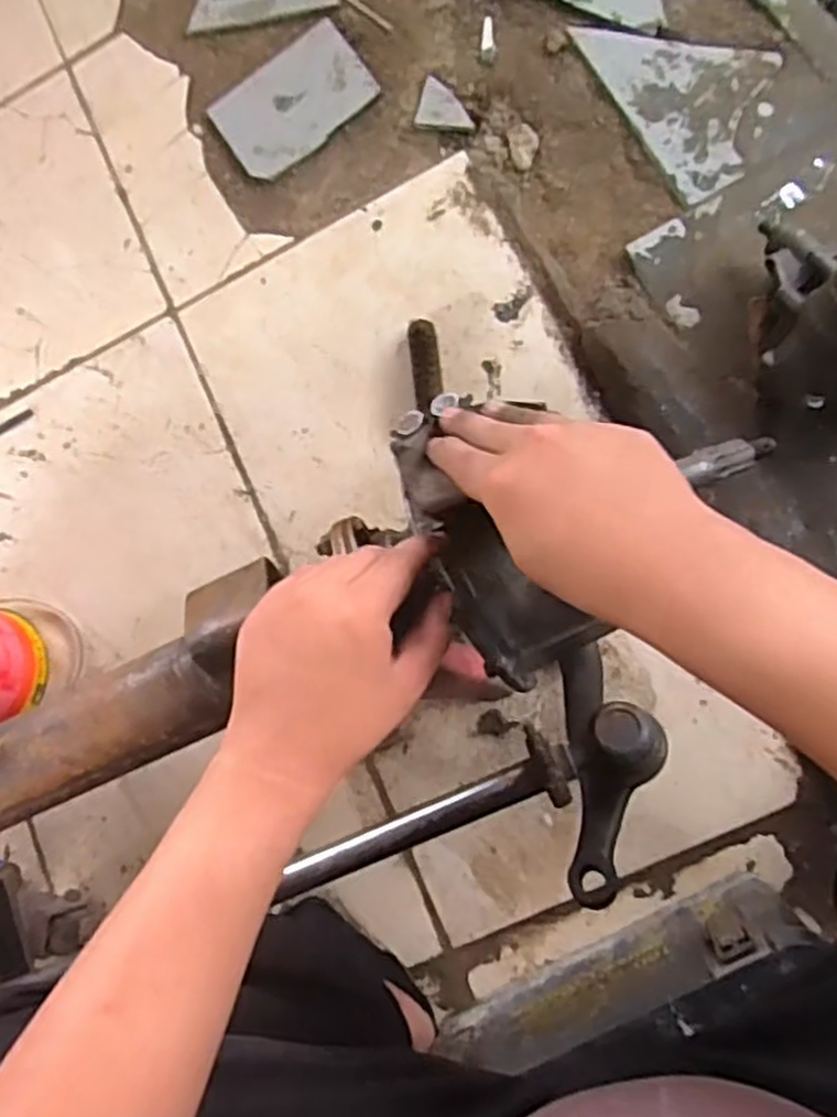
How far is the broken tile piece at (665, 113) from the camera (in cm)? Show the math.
Edges: (583, 58), (781, 58)
Physical span ≈ 21.9 cm
Span in pixels = 781 - 583 = 198 px
Focal length ≈ 800 px
Depth = focal length * physical span / span in pixels = 800 * 21.9 / 198 = 88.5 cm
